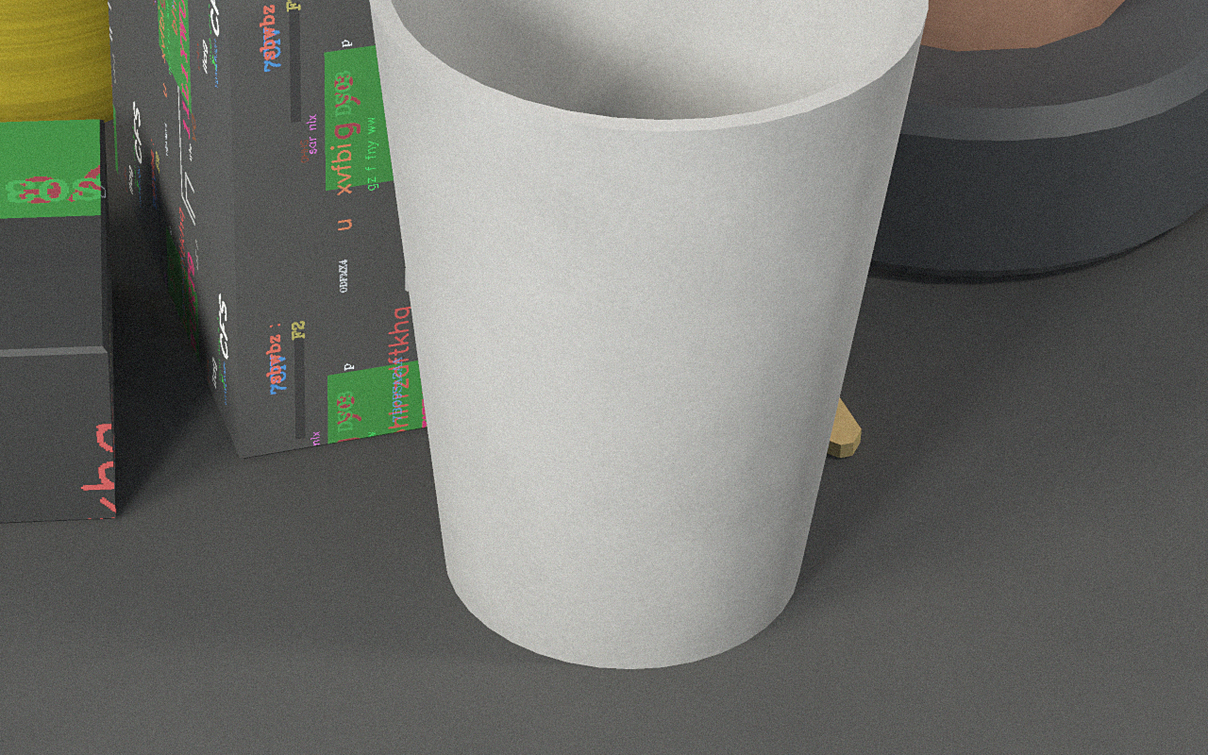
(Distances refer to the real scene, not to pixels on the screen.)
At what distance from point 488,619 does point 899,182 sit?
12.2cm

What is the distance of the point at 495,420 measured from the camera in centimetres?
59.1

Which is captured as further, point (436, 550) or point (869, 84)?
point (436, 550)

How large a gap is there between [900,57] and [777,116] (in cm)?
2.5

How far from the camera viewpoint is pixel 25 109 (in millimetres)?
731

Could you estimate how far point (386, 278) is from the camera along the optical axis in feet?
2.115

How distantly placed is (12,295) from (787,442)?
128mm

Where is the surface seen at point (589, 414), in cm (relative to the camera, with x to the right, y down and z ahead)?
(-0.2, 0.5, 58.2)

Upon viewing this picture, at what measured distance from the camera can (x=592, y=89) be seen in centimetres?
62.7

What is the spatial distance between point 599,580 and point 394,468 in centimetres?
6.4

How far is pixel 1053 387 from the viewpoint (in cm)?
68.1

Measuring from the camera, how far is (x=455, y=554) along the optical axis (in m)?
0.623

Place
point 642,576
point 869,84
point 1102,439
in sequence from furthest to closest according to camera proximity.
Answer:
point 1102,439, point 642,576, point 869,84

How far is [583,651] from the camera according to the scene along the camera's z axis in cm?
61.5

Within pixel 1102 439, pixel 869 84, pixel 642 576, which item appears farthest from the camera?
pixel 1102 439

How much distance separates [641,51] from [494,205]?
70 millimetres

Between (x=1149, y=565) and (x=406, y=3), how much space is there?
0.153 metres

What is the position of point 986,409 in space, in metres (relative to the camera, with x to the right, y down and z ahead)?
(0.065, 0.005, 0.675)

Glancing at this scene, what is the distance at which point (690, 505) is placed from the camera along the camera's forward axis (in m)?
0.595

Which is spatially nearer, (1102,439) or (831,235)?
(831,235)

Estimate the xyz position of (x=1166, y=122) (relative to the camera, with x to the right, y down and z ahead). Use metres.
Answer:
(0.098, -0.045, 0.698)

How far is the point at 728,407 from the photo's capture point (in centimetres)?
58.3
